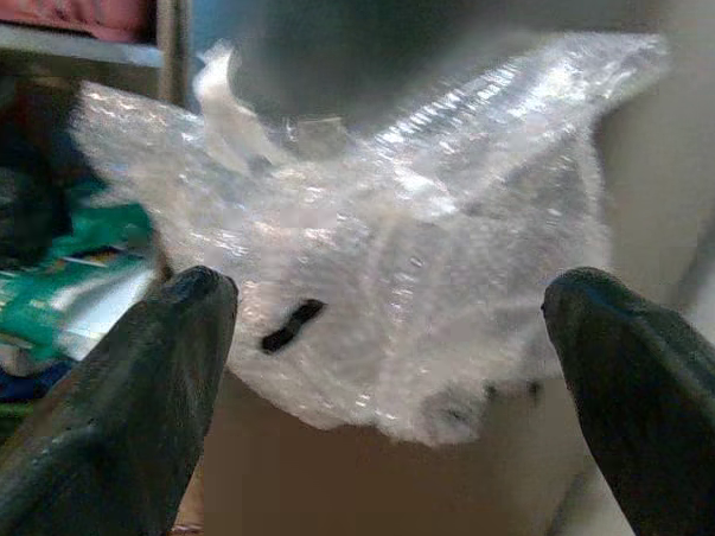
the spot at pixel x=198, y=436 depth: 3 inches
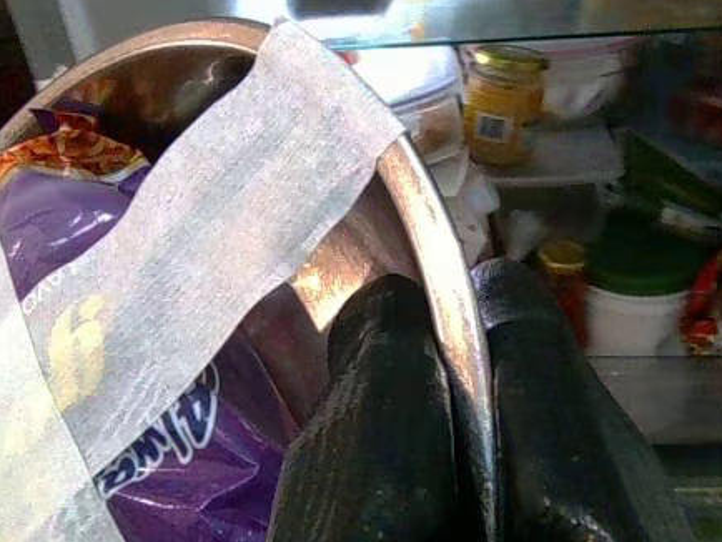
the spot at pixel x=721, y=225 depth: 19 inches
